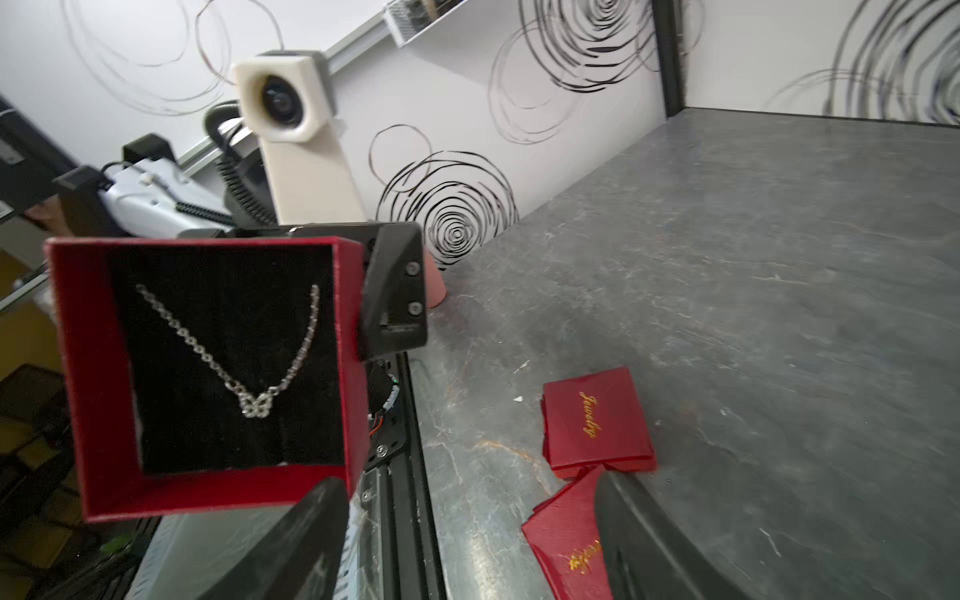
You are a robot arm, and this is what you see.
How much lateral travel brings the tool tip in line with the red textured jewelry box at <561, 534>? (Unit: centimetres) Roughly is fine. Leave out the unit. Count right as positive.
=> +7
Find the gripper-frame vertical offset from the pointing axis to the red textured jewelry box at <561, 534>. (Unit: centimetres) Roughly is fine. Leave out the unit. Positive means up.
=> -18
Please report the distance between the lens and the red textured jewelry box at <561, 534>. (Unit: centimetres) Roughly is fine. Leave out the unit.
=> 26
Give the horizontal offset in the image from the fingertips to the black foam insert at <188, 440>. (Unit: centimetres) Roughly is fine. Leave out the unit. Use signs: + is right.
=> -10
